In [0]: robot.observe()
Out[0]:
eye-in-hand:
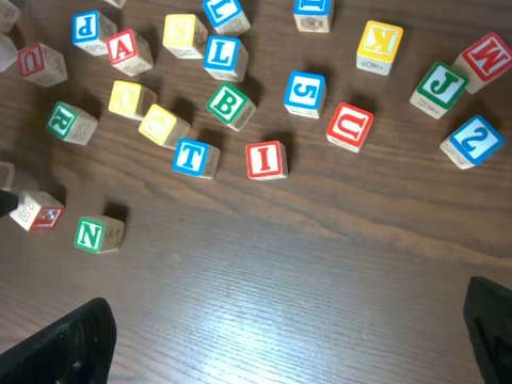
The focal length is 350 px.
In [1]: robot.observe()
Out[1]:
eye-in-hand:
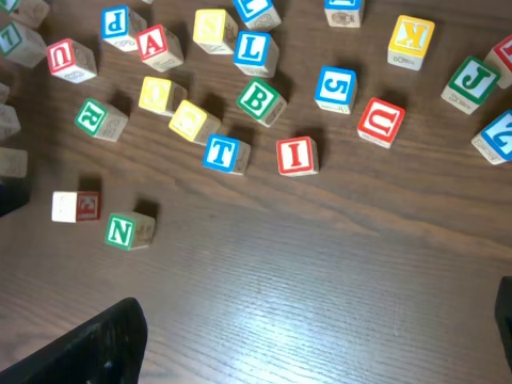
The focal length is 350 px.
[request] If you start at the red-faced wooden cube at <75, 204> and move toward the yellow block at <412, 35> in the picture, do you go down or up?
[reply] up
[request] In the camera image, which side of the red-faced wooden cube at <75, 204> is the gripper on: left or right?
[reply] right
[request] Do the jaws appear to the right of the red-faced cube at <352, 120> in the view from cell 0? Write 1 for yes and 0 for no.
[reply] 0
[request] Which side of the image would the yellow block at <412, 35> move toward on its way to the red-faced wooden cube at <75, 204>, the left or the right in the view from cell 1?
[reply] left
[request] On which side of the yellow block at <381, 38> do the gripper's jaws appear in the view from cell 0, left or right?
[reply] left
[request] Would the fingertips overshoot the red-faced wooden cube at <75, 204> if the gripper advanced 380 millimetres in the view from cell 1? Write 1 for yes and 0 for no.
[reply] 1
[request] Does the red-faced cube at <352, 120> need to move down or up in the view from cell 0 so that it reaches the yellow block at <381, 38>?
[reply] up
